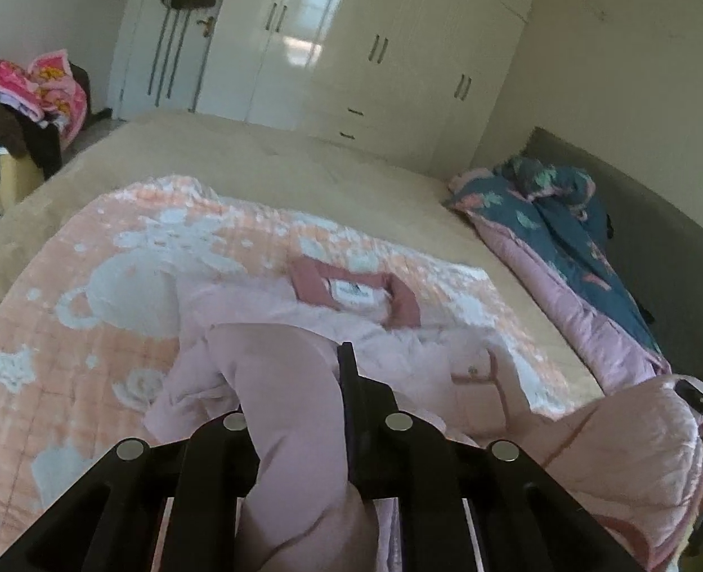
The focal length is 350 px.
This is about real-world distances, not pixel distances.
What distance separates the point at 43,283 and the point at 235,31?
2415 millimetres

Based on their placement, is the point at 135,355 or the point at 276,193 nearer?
the point at 135,355

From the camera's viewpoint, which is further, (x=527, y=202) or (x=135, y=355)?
(x=527, y=202)

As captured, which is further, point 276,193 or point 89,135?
point 89,135

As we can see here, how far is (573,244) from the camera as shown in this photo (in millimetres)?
1121

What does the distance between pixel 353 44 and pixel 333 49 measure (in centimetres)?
15.6

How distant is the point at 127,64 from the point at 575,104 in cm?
370.6

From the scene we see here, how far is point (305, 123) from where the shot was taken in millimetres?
2447

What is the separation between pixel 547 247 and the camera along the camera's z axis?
109.3 cm

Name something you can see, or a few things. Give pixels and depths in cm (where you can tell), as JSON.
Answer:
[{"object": "blanket", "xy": [52, 364], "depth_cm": 27.6}, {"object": "pink jacket", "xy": [260, 319]}]

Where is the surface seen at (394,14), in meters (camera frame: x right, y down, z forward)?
(0.383, -2.020, 2.014)

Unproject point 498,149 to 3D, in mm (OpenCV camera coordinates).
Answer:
(1282, -1143, 2617)

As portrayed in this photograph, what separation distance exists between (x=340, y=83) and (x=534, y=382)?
244.4cm

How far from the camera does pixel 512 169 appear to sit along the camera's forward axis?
4.966 feet

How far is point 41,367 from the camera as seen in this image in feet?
0.864

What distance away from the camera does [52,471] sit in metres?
0.196

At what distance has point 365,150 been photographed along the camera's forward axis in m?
2.677

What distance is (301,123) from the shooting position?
2.440 m
